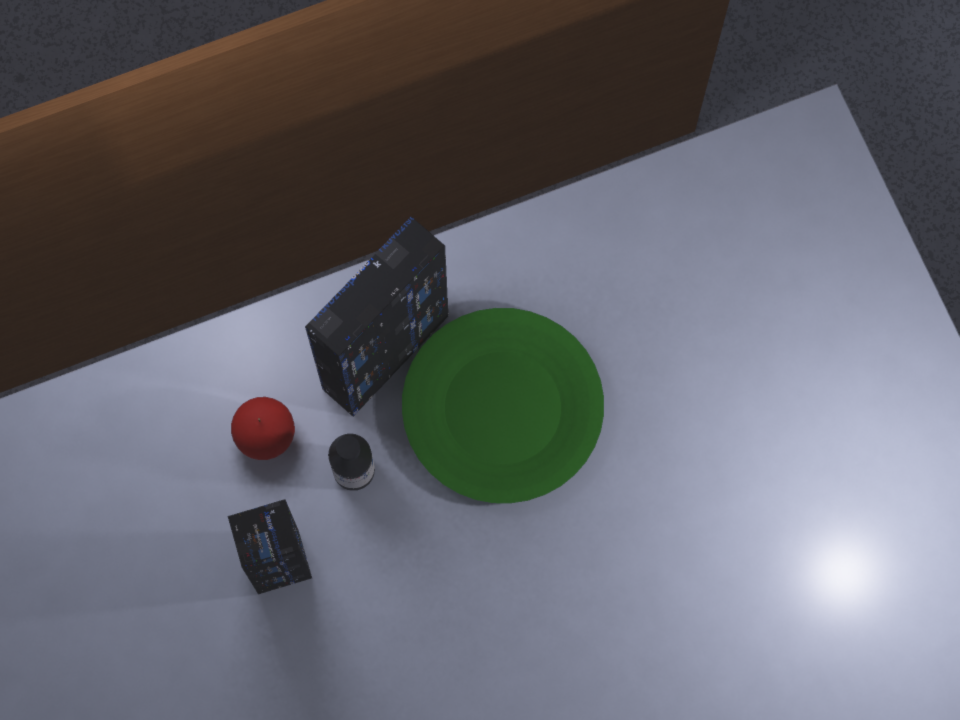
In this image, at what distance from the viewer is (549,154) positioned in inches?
141.14

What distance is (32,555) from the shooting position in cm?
267.5

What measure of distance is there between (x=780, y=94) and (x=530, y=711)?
1.582 m

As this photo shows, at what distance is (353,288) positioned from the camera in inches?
97.36

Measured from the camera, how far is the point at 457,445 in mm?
2712

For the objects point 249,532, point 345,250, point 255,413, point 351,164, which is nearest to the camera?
point 249,532

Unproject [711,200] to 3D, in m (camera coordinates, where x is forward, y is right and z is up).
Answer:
(2.814, 0.319, 0.220)

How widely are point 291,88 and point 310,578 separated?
72.3 cm

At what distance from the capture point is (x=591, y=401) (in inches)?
106.96

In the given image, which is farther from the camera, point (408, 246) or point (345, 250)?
point (345, 250)

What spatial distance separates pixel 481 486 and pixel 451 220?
3.624ft

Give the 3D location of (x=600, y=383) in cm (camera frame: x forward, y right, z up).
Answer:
(271.9, 16.0, -3.1)

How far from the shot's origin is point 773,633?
264.8 centimetres

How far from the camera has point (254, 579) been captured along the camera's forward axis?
100.89 inches

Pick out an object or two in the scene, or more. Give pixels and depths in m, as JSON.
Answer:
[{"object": "bottle", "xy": [351, 462], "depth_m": 2.598}, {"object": "box", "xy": [380, 316], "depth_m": 2.476}]

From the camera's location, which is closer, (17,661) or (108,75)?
(17,661)

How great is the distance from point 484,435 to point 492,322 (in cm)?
15.4

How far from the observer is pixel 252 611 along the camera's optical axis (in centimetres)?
265.5
